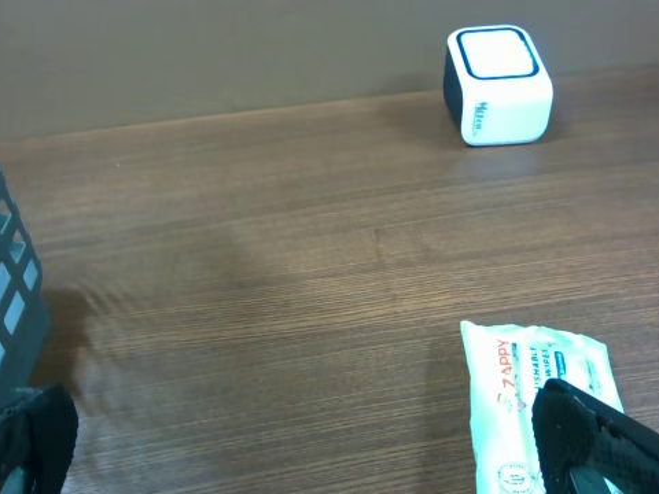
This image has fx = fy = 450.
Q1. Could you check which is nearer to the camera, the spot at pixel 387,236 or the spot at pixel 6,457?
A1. The spot at pixel 6,457, by the look of it.

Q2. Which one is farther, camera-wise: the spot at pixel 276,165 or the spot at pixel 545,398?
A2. That's the spot at pixel 276,165.

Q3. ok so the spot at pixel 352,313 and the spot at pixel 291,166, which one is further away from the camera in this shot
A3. I think the spot at pixel 291,166.

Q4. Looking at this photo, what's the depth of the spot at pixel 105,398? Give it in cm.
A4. I'd estimate 26.1 cm.

